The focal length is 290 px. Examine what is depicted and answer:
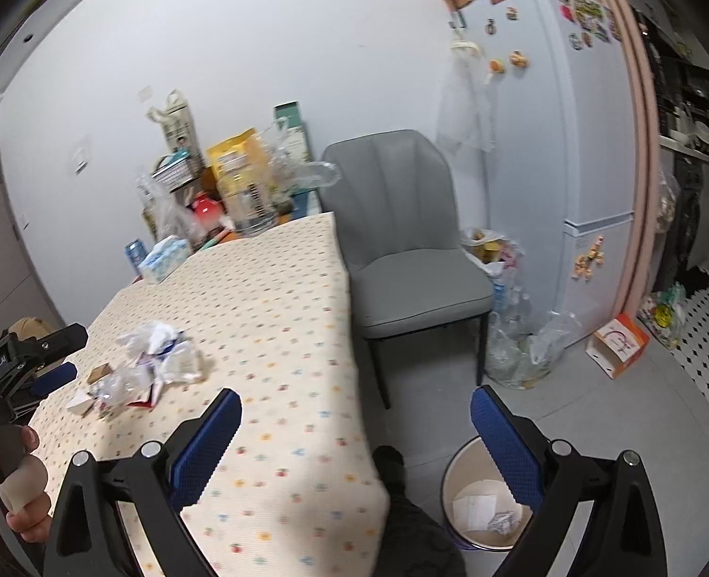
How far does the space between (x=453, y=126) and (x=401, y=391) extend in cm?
109.7

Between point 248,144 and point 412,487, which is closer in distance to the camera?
point 248,144

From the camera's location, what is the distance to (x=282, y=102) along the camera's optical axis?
3.056 ft

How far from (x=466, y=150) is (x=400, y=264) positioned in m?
0.613

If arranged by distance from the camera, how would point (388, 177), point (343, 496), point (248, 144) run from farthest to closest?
point (388, 177) > point (248, 144) > point (343, 496)

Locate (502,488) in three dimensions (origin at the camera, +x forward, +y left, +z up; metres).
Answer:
(0.521, -0.370, -0.487)

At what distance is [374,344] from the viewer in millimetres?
860

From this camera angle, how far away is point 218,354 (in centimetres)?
32.4

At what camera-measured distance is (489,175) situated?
3.641ft

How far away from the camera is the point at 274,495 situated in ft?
0.546

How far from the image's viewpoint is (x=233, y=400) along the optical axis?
97 mm

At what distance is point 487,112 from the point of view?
85.7cm

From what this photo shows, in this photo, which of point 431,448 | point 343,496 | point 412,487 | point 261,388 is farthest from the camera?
point 431,448

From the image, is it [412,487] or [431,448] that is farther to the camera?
[431,448]

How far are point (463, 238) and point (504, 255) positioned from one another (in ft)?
0.644

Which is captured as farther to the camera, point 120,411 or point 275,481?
point 120,411

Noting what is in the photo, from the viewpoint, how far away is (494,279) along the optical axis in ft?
3.237

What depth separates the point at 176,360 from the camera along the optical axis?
266mm

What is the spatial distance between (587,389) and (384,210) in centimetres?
107.7

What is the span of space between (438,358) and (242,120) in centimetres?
126.7

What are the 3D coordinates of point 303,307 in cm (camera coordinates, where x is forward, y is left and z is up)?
(36.9, 6.5, -2.4)

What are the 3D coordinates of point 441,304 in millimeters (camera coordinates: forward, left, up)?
(794, -246, -44)

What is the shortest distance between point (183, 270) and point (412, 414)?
0.892 m
